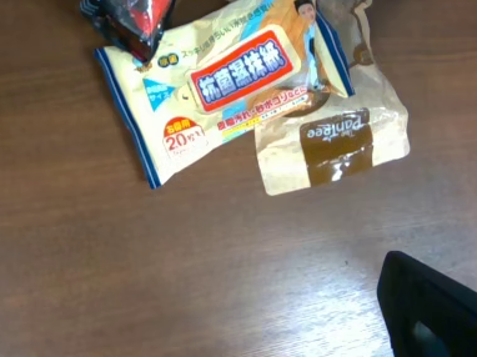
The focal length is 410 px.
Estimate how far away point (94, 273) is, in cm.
36.6
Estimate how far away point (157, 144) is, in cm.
36.4
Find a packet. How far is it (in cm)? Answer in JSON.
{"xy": [230, 76], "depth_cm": 35.7}
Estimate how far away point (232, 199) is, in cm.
39.8
